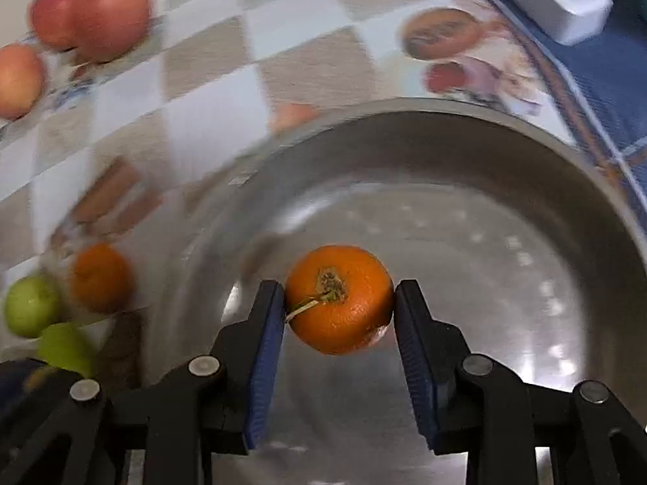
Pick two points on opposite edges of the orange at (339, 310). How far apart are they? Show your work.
Real span ≈ 3.3 cm
Edges: (339, 245), (339, 353)
Span in pixels = 353 − 245 = 108 px
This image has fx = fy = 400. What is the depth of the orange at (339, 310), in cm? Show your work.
Depth = focal length × real span / span in pixels = 400 × 3.3 / 108 = 12.2 cm
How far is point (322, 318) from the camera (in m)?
0.109
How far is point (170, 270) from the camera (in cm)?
17.1
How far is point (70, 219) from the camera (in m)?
0.228
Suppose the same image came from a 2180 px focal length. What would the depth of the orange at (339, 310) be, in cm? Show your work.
Depth = focal length × real span / span in pixels = 2180 × 3.3 / 108 = 66.6 cm
